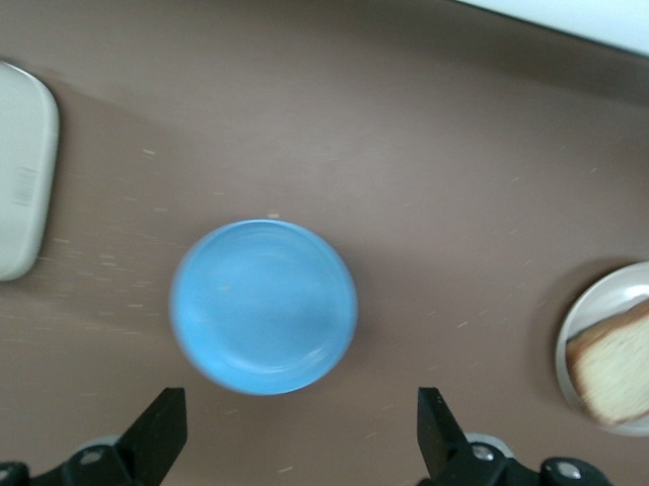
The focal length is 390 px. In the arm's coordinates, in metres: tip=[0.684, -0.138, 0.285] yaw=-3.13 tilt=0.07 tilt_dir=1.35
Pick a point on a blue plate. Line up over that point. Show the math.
Blue plate: at (265, 294)
Going straight down, the gripper lands at: (322, 265)
Offset right in the picture ≈ -0.065 m
Offset up in the picture ≈ -0.034 m
Picture right, in the arm's axes = (cos(yaw), sin(yaw)) = (cos(-3.13), sin(-3.13)) = (-1.000, -0.012)
Picture up, in the arm's axes = (-sin(yaw), cos(yaw)) = (0.012, -1.000)
Move = offset right * picture right + offset up * picture up = -0.065 * (-1.000, -0.012) + (-0.034) * (0.012, -1.000) = (0.065, 0.035) m
New position = tip + move = (0.684, -0.138) + (0.065, 0.035) = (0.749, -0.103) m
Distance to move = sqrt(0.065^2 + 0.035^2) = 0.074 m
Lined up before the move (within 0.02 m)? 0.074 >= 0.02, so no
